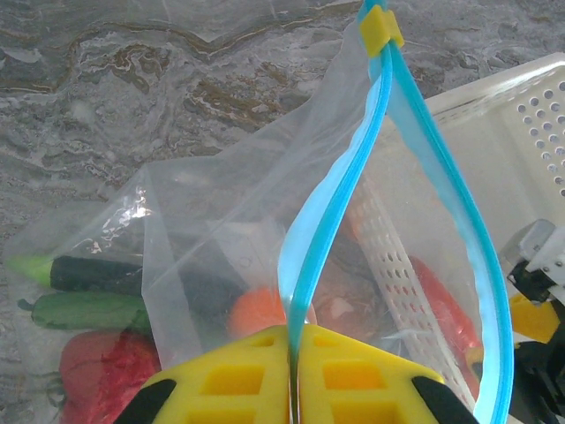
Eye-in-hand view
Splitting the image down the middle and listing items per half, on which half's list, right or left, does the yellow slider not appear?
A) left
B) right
A
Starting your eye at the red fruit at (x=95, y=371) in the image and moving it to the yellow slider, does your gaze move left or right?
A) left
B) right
B
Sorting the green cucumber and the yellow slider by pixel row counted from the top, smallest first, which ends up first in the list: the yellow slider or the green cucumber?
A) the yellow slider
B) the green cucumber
A
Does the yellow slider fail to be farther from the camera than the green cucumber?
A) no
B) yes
B
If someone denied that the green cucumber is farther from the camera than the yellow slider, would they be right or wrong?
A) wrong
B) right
A
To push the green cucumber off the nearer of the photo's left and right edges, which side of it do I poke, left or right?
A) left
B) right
B
